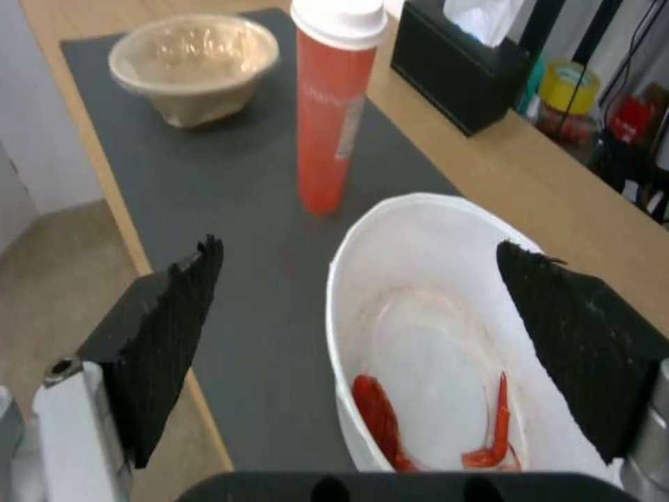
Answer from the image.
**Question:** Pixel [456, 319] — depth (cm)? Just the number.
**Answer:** 37.1

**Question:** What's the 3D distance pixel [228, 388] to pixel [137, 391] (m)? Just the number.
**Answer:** 0.248

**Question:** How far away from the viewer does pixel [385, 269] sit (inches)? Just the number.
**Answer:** 13.8

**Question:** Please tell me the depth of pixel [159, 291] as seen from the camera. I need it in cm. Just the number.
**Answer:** 8.7

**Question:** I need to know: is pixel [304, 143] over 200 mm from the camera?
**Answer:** yes

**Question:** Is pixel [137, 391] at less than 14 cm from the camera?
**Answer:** yes

